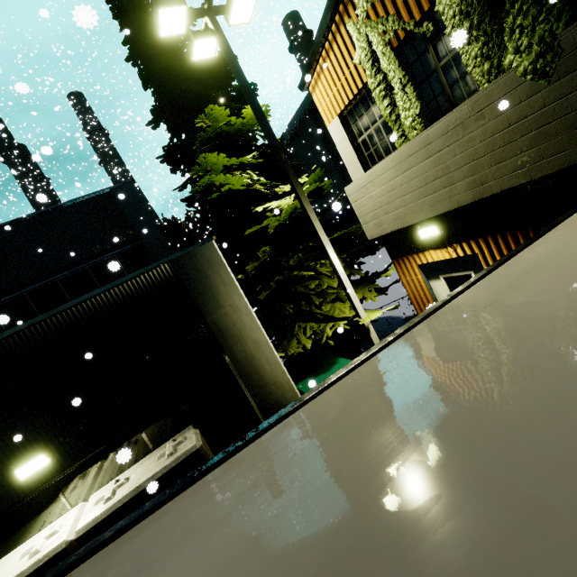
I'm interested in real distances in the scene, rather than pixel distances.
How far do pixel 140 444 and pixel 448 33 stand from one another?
8.60 metres

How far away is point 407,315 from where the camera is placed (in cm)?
1098

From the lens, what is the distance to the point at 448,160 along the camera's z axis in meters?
5.04

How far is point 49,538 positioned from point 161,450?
1.73 m

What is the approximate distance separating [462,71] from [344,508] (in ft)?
19.9

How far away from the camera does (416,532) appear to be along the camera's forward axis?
65 centimetres

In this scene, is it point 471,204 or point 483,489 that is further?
point 471,204

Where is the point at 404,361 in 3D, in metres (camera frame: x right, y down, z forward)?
(0.56, 0.35, 1.38)

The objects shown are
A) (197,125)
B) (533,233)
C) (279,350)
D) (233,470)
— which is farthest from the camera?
(197,125)

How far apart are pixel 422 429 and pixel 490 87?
518cm

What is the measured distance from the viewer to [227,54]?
22.0ft

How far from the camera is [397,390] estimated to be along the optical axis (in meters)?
1.18

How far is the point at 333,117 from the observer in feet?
22.7

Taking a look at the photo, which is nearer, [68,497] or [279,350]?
[68,497]

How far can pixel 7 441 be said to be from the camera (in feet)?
15.5

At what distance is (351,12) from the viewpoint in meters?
5.36

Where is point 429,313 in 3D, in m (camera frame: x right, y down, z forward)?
(0.85, 0.15, 1.75)

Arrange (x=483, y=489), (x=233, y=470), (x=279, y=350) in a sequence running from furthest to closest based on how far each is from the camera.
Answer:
(x=279, y=350)
(x=233, y=470)
(x=483, y=489)

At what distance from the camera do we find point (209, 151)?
920 centimetres

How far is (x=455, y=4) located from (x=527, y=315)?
4.98 metres

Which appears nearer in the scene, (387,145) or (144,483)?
(144,483)

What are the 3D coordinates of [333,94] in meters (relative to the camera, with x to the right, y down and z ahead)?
(1.02, -4.43, 6.58)

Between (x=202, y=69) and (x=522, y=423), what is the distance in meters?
11.3
